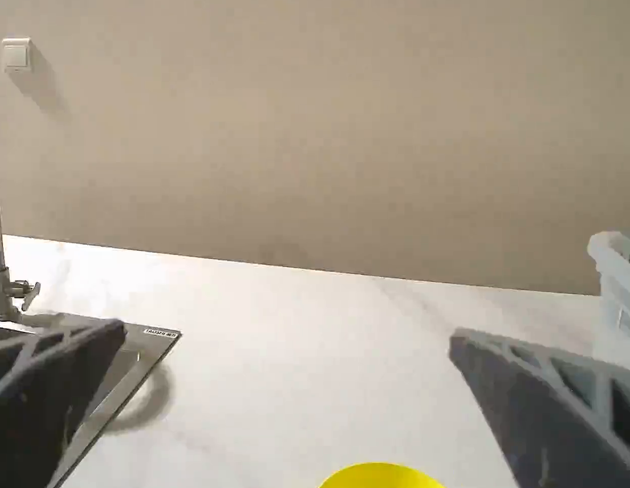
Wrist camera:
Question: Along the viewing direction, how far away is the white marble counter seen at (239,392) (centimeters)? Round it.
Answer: 58

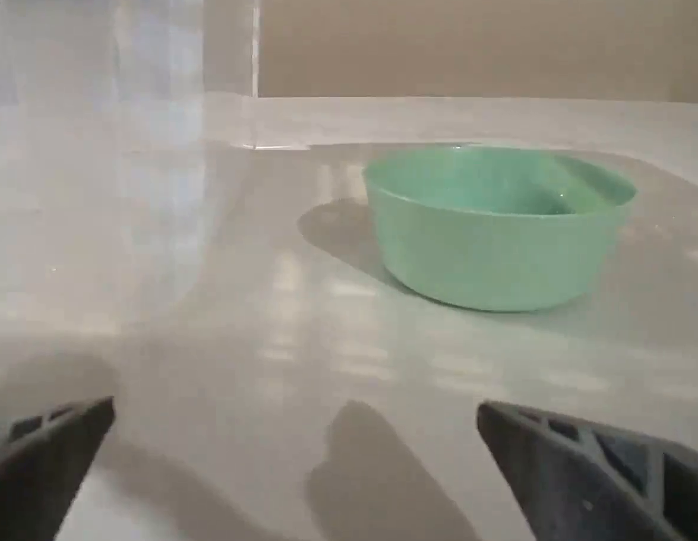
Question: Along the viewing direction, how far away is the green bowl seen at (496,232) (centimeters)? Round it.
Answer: 21

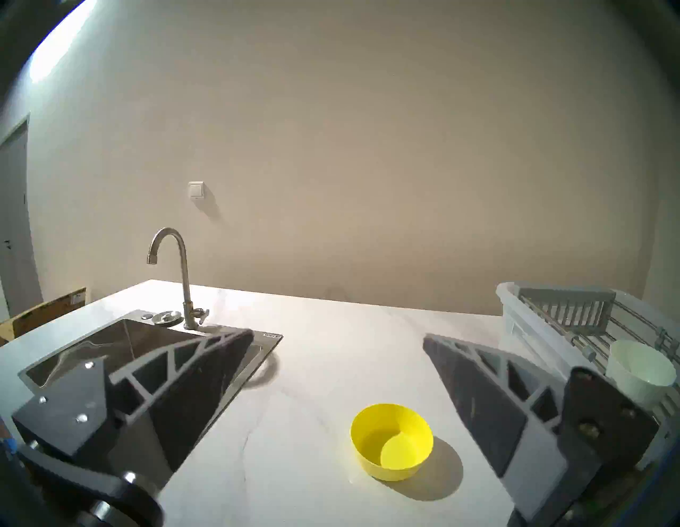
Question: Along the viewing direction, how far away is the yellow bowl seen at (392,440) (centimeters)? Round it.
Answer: 38

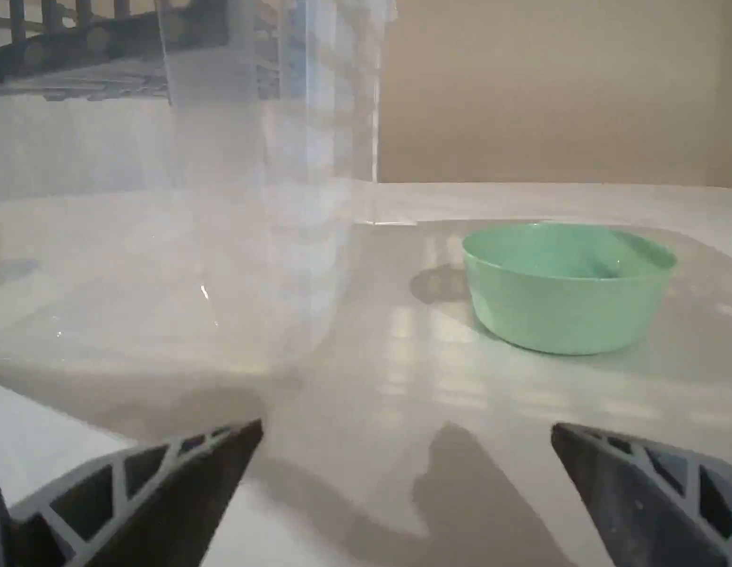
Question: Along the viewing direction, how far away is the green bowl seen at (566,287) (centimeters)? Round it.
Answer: 20

